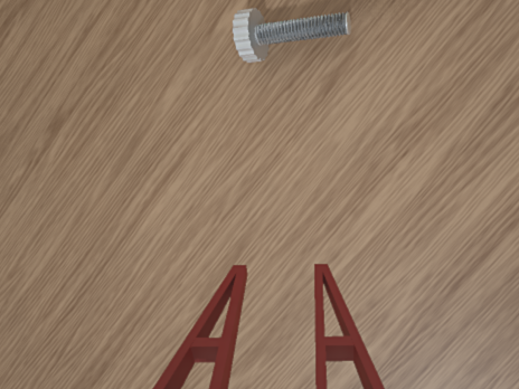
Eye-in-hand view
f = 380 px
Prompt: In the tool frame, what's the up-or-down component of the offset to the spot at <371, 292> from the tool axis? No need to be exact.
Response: down: 13 cm

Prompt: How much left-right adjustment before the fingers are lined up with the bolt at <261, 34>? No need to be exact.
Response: left: 3 cm

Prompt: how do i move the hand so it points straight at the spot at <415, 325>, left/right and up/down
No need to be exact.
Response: right: 8 cm, down: 14 cm

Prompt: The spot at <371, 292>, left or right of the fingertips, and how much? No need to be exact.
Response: right: 5 cm

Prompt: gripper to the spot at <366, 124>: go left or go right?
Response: right

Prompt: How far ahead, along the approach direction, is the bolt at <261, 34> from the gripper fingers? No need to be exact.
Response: ~21 cm

